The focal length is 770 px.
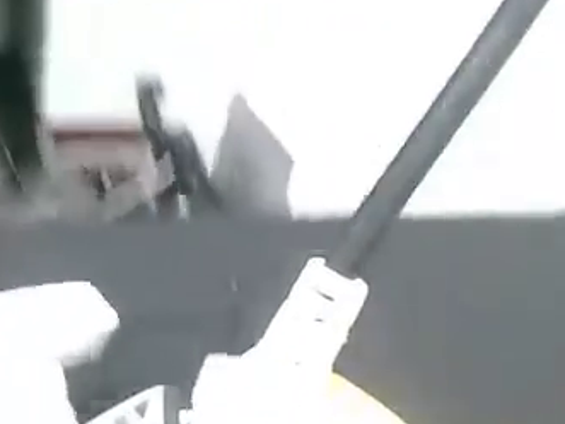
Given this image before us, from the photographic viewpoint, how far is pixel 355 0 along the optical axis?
1063 millimetres

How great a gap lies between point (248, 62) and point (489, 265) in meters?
0.836

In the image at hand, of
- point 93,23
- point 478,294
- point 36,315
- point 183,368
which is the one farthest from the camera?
point 93,23

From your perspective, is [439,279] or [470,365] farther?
[439,279]

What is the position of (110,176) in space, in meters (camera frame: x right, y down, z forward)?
(-0.349, -0.071, 1.564)

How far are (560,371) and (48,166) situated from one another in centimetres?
126.4

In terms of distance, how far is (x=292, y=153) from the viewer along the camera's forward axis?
1.158 m

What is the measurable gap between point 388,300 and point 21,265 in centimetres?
21.4

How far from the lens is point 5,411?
1.004 ft

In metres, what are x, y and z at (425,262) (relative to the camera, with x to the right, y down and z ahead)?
(0.093, 0.033, 0.513)

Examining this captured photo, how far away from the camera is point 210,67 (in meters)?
1.383

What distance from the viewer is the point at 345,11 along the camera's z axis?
1.081 meters

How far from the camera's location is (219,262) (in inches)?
17.99

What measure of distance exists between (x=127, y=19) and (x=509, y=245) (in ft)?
3.782

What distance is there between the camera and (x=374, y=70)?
1.039m

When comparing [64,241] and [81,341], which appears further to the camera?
[64,241]

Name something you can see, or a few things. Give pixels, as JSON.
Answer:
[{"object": "black cord", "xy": [477, 57]}]

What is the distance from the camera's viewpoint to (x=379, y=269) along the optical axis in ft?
1.617
